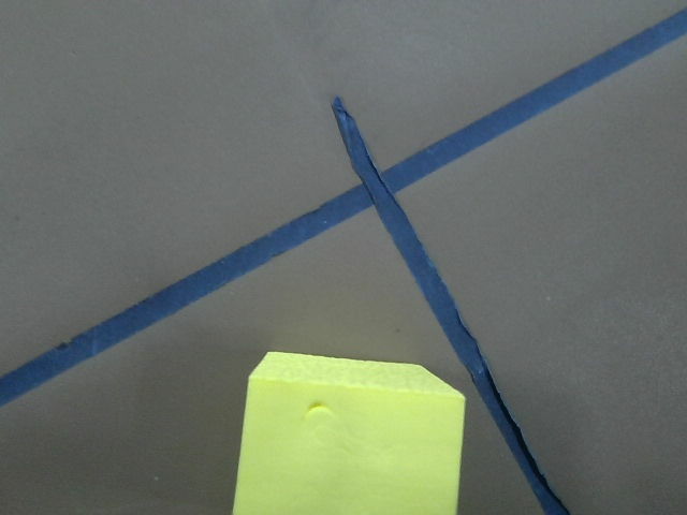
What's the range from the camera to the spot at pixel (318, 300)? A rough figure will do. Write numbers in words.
twenty centimetres

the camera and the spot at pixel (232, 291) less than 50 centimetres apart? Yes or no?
yes

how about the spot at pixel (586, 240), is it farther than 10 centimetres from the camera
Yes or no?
yes

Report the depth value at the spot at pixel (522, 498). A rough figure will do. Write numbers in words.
twenty centimetres

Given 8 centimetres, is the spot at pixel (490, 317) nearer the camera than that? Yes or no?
no

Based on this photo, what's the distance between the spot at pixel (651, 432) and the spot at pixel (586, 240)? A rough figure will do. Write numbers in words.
eight centimetres

